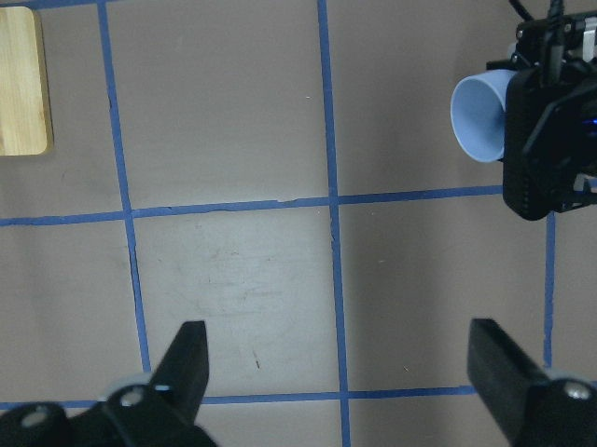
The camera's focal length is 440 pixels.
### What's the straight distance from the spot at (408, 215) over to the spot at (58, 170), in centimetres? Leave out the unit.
40.1

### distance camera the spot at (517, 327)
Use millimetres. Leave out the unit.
501

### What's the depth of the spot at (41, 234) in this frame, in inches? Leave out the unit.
20.1

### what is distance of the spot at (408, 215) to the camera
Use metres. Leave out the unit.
0.487

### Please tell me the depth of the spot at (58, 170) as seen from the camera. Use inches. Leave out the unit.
19.6

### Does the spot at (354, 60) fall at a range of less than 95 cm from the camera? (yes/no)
yes

